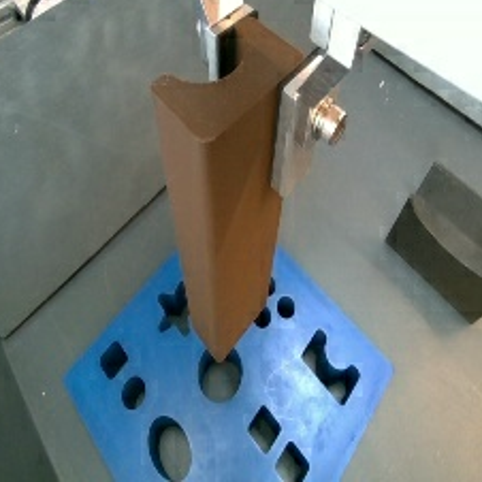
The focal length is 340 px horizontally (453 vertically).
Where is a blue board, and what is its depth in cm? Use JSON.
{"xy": [310, 380], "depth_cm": 31.6}
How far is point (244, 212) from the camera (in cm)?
14.4
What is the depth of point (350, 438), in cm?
29.5
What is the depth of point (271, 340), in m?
0.332
